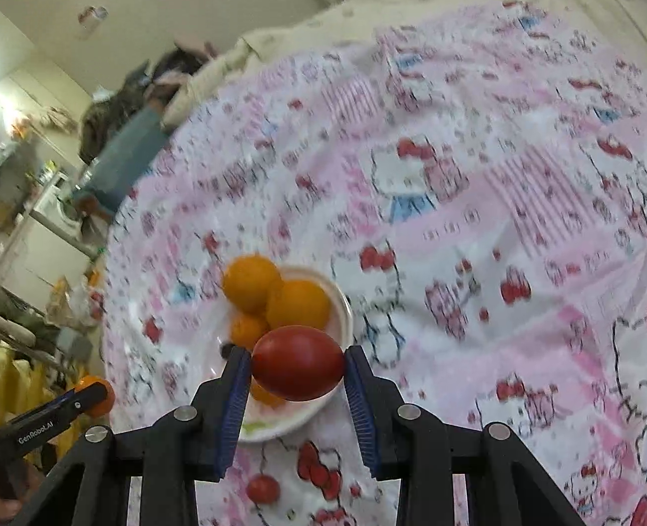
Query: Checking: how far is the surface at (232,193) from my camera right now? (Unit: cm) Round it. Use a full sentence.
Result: From the lens, the surface at (232,193) is about 50cm away.
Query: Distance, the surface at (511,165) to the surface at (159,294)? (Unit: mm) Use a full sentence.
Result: The straight-line distance between the surface at (511,165) and the surface at (159,294) is 495mm.
